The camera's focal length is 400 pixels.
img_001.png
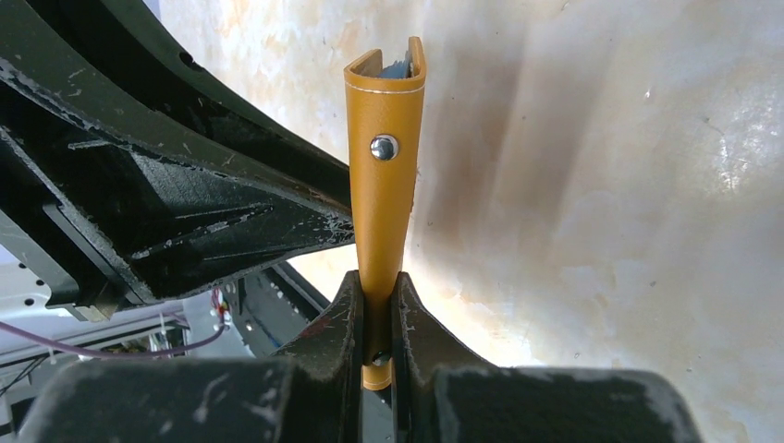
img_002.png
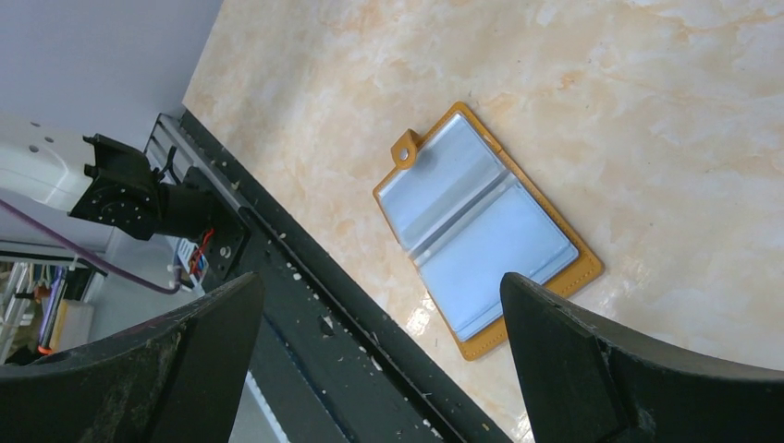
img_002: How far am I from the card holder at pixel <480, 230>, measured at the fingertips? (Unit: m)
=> 0.134 metres
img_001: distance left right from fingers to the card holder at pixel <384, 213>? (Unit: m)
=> Right 0.002 metres
